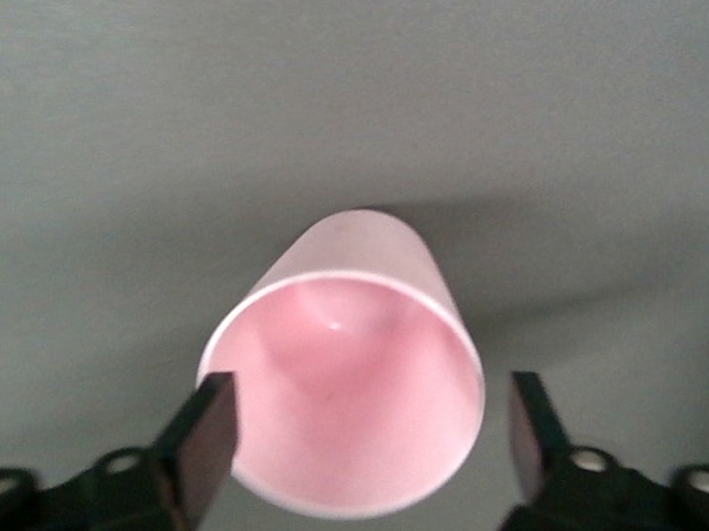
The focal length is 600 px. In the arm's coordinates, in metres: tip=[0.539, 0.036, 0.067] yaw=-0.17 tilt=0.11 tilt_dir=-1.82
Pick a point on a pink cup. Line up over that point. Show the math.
Pink cup: pixel (349, 349)
Going straight down, the gripper lands at: (372, 298)
Gap right in the image ≈ -0.009 m
Gap up in the image ≈ -0.018 m
Image right, in the arm's axes = (cos(yaw), sin(yaw)) = (cos(-0.17), sin(-0.17)) = (0.986, -0.169)
Image up, in the arm's axes = (-sin(yaw), cos(yaw)) = (0.169, 0.986)
Move = gap right · image right + gap up · image up = -0.009 · (0.986, -0.169) + (-0.018) · (0.169, 0.986) = (-0.012, -0.016) m
Target = tip + move = (0.539, 0.036) + (-0.012, -0.016) = (0.527, 0.020) m
Length of the move = √((-0.012)² + (-0.016)²) = 0.02000 m
Already lined up (within 0.02 m)? 0.02000 ≥ 0.02, so no
